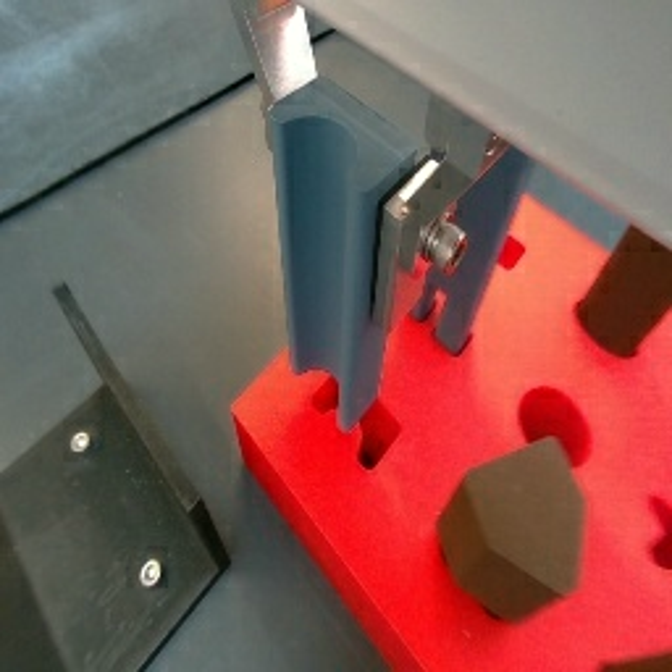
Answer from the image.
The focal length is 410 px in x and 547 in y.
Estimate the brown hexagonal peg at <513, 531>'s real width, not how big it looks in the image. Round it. 5 cm
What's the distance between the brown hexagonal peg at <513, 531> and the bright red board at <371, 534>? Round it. 7 cm
